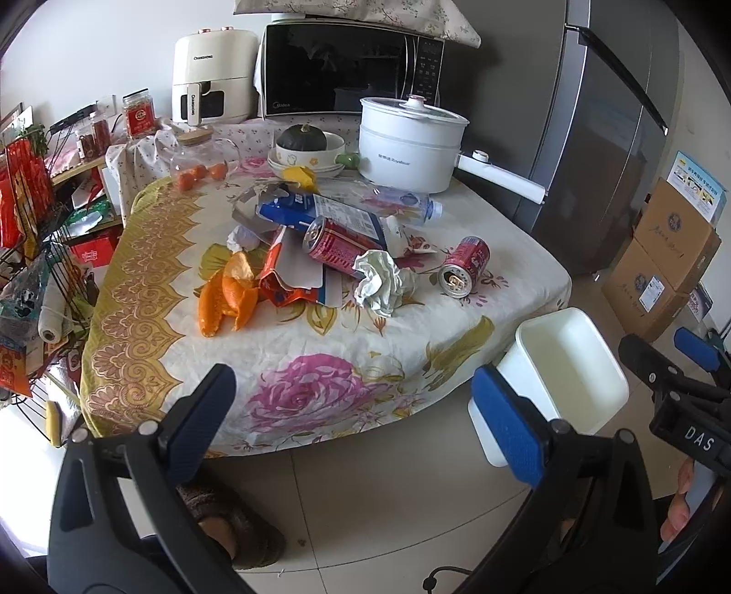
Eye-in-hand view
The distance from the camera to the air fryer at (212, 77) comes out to 18.1 in.
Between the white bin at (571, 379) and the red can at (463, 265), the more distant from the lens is the white bin.
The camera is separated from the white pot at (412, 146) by 18.2 in.
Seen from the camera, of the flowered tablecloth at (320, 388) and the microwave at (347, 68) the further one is the microwave.
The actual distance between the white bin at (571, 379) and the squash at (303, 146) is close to 28.8 in.
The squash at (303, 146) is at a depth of 19.2 in.
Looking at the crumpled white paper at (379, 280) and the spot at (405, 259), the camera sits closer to the crumpled white paper at (379, 280).
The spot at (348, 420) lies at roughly 13.9 in from the camera.
